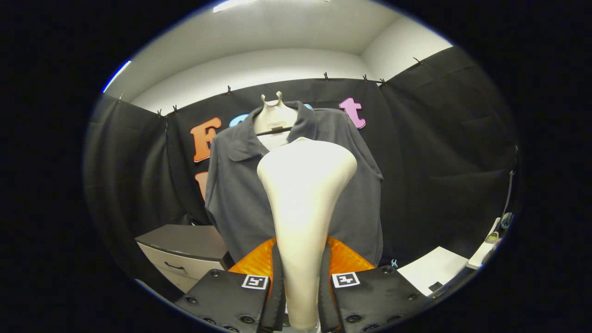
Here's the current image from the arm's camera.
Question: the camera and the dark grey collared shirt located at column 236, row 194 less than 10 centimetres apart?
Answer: no

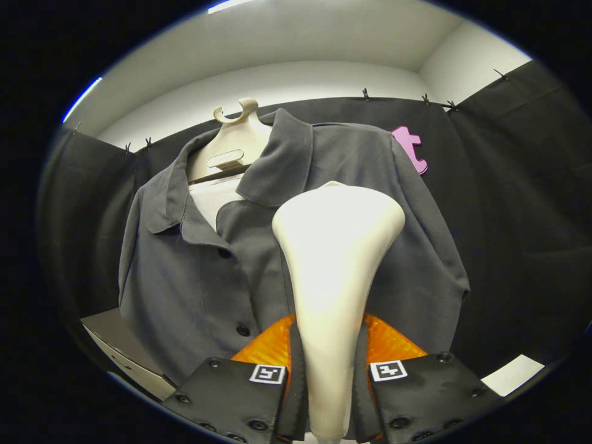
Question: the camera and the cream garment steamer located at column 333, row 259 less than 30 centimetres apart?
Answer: yes

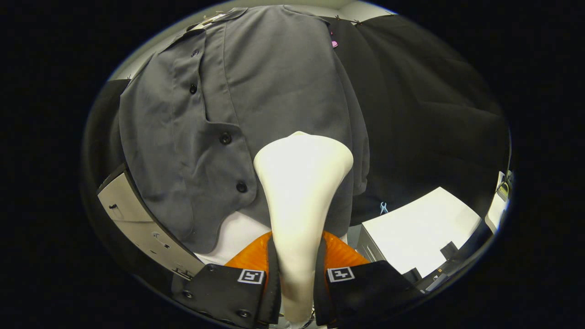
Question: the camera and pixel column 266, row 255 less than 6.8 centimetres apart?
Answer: no

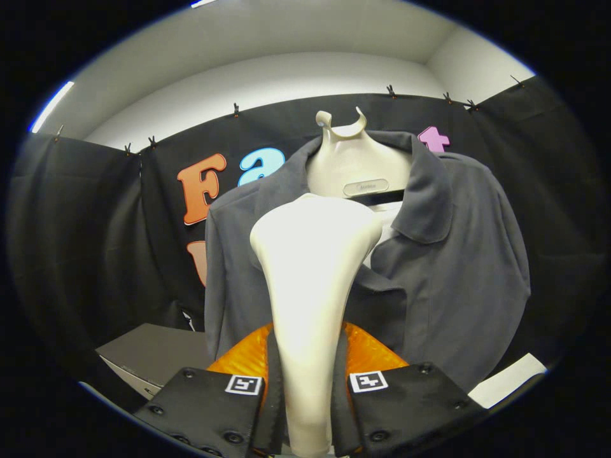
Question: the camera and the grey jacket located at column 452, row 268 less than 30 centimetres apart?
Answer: yes

